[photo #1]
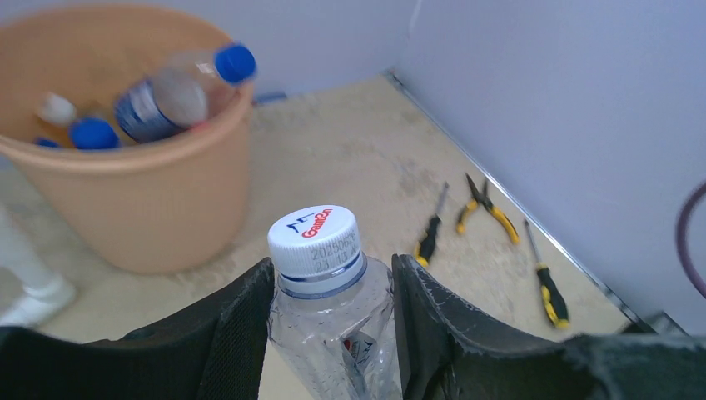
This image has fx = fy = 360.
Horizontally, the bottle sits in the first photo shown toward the left.
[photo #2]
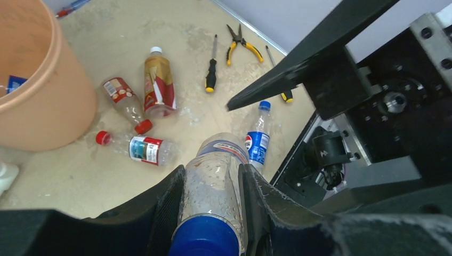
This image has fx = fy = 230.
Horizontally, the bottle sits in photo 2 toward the left.
